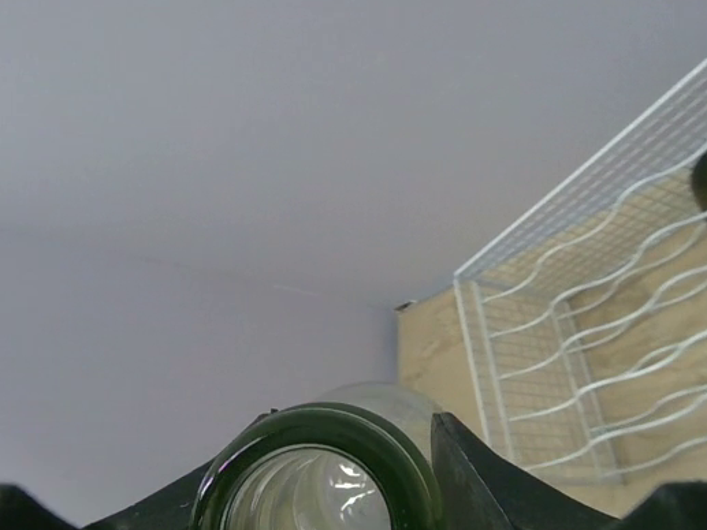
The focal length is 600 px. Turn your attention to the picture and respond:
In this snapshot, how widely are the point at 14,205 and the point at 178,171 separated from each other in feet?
0.74

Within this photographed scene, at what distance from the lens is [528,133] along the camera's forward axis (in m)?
0.53

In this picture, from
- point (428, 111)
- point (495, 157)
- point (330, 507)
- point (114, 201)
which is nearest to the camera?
point (330, 507)

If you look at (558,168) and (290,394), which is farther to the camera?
(290,394)

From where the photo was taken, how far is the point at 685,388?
0.50 m

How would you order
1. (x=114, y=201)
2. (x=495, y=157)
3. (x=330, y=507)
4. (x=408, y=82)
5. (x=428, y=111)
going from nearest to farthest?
1. (x=330, y=507)
2. (x=408, y=82)
3. (x=428, y=111)
4. (x=495, y=157)
5. (x=114, y=201)

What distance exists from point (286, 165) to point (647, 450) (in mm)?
427

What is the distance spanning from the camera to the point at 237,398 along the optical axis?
81.7cm

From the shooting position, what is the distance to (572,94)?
0.48 m

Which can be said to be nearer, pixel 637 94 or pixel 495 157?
pixel 637 94

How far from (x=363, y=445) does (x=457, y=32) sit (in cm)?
38.1

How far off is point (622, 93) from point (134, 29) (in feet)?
1.24

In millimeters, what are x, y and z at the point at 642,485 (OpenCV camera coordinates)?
(256, 196, 514)

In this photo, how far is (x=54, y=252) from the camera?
76.0 cm

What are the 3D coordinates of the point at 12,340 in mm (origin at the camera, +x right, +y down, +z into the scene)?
(-406, 91, 710)

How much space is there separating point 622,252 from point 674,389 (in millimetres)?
135

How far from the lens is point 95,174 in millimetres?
618

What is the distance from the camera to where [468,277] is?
571 millimetres

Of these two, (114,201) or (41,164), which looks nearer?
(41,164)

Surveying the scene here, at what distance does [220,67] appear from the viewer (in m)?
0.47

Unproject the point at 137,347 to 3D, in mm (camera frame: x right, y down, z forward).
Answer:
(-281, 108, 776)

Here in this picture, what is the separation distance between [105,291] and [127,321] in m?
0.05

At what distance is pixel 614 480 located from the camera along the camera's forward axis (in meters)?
0.54
